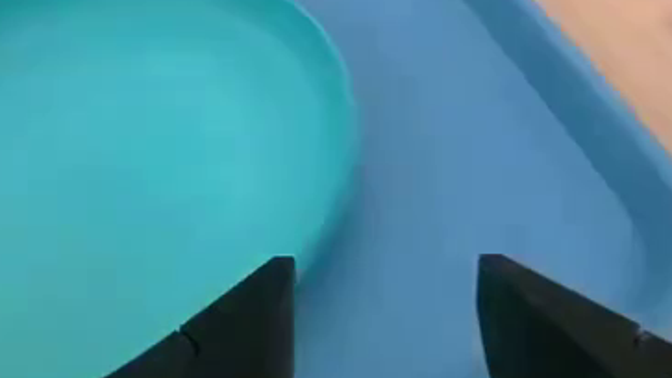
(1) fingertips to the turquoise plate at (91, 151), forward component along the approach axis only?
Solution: About 18.4 cm.
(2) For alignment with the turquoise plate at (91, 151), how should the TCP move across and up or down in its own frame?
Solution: Left by 12.7 cm; down by 3.6 cm.
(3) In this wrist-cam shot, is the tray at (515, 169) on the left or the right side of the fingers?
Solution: Right.
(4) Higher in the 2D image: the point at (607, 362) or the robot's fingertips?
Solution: The robot's fingertips.
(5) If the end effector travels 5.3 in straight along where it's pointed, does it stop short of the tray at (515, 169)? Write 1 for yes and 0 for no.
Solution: 1
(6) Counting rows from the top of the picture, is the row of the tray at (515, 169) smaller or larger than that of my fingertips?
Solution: Smaller.
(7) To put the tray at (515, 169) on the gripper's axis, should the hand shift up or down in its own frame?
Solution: Down.
